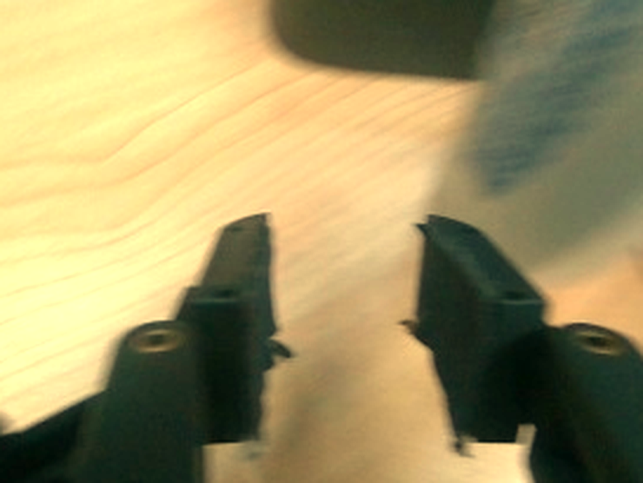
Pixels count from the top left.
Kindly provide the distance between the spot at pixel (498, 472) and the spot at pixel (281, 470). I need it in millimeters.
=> Just about 49 millimeters.
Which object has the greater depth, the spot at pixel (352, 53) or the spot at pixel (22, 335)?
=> I'd go with the spot at pixel (352, 53).
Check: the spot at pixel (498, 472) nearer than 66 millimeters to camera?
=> no
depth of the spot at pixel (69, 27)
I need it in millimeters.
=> Roughly 181 millimeters.
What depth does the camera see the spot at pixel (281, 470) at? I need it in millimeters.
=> Somewhere near 113 millimeters.
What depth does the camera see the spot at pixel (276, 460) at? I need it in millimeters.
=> It's 114 millimeters away.
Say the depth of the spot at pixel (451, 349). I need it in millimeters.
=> Estimated at 88 millimeters.
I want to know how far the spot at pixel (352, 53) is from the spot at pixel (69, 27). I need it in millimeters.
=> Close to 104 millimeters.
